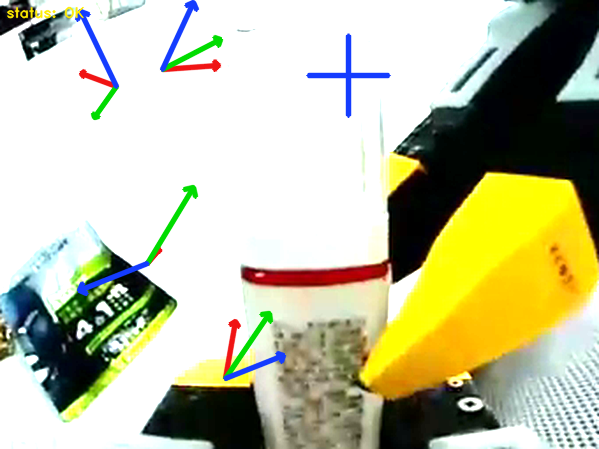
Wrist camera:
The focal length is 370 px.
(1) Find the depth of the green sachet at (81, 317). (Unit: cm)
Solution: 23
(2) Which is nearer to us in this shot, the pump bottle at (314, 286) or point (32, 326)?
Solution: pump bottle at (314, 286)
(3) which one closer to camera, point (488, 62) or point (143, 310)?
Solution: point (488, 62)
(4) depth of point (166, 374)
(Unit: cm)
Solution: 20
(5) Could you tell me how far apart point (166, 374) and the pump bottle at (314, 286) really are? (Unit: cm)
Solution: 18
